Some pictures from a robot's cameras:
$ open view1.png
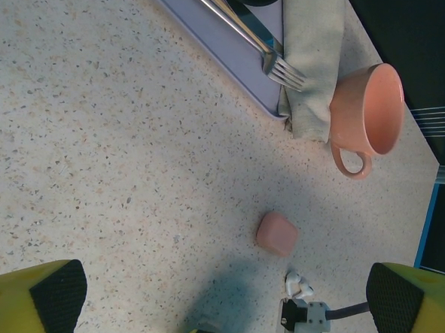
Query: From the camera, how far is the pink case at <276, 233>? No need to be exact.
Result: 35 cm
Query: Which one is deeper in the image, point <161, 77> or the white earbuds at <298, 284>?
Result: the white earbuds at <298, 284>
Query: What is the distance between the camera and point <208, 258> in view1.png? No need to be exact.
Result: 31 cm
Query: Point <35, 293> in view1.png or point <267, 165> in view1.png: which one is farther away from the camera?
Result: point <267, 165> in view1.png
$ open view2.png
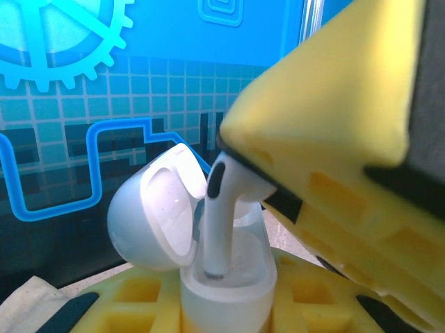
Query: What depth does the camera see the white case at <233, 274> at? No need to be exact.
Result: 6 cm
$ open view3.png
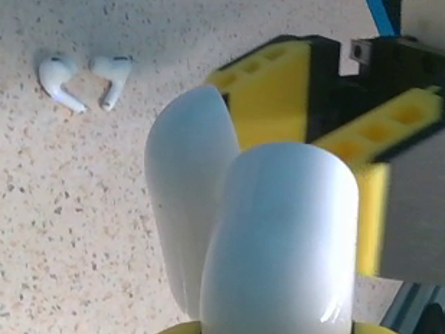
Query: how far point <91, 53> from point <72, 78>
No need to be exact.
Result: 2 cm
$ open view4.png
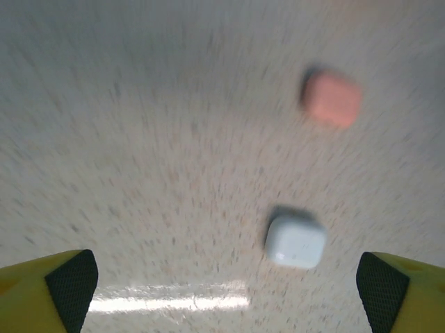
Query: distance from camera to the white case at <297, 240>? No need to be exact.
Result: 24 cm
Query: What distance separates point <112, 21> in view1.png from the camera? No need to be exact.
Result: 24 cm
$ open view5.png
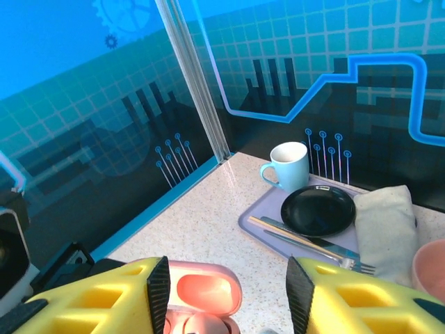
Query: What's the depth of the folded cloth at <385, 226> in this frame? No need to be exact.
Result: 48 cm
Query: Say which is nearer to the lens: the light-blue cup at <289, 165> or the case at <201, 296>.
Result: the case
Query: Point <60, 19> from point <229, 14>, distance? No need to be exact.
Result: 36 cm
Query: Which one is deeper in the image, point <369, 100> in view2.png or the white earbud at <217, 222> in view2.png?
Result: the white earbud at <217, 222> in view2.png
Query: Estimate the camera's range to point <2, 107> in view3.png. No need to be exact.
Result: 28 cm
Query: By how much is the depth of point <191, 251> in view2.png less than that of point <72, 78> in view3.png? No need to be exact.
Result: 25 cm
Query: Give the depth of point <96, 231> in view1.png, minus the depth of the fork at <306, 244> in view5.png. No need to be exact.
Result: -29 cm
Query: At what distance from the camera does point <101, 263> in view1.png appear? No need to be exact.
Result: 24 cm
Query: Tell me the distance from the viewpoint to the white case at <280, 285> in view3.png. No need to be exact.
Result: 7 cm
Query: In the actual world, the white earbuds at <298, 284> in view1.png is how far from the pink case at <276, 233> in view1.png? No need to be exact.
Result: 12 cm
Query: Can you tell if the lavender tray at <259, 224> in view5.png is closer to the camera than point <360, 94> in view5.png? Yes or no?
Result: no
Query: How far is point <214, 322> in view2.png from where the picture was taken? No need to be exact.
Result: 5 cm
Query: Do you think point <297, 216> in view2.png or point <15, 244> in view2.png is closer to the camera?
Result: point <297, 216> in view2.png
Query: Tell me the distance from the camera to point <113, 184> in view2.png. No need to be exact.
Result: 50 cm
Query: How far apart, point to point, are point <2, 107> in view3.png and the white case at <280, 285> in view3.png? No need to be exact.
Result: 25 cm
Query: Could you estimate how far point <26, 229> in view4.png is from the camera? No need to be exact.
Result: 18 cm
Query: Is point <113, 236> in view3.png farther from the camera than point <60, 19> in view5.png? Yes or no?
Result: no
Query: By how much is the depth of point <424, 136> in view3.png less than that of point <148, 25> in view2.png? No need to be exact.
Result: 32 cm
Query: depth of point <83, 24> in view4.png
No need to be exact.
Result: 19 cm
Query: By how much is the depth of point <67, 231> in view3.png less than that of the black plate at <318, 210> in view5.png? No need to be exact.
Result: 29 cm
